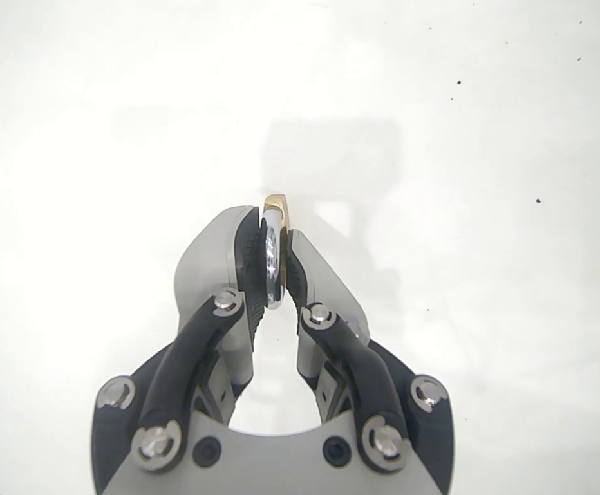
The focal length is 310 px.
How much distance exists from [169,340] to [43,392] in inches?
4.41

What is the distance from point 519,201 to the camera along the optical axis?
0.523 ft

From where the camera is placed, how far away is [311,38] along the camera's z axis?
0.479 feet

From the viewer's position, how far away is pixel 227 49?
149 mm

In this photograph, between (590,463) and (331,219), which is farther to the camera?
(590,463)

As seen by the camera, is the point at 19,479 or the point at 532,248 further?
the point at 19,479

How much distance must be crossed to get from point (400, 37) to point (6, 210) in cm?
24.7

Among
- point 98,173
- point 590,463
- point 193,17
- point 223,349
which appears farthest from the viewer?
point 590,463

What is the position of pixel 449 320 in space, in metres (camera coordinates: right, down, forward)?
(0.083, 0.041, 0.175)

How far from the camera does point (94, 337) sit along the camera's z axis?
18.9cm

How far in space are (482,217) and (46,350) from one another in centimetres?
28.2

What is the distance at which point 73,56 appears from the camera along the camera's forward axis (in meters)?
0.152

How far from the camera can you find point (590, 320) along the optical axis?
0.172 metres

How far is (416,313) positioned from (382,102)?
0.373 ft

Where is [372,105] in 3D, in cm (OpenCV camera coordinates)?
(3.6, -7.1, 15.2)

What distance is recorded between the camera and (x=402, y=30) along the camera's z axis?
0.471 ft

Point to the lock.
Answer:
[272, 210]

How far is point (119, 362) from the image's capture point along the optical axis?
0.192m
